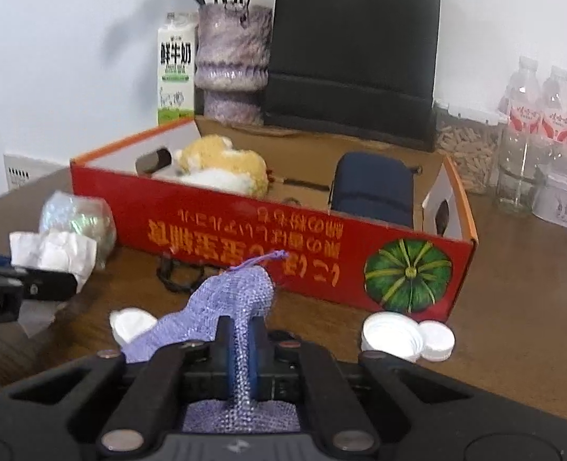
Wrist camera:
What depth would a depth sensor at the camera report for the surface at column 545, row 362, in cm?
Answer:
23.5 centimetres
Find the difference in distance from the camera, the surface at column 1, row 174 versus the surface at column 325, row 229. Give it in cm.
Answer:
90.0 centimetres
Distance from the surface at column 34, row 19 to the surface at column 325, row 229, in cm?
Answer:
112.2 centimetres
Using depth, how far is the surface at column 1, row 174 from the surface at column 419, row 350, in cm?
Answer:
147.8 centimetres
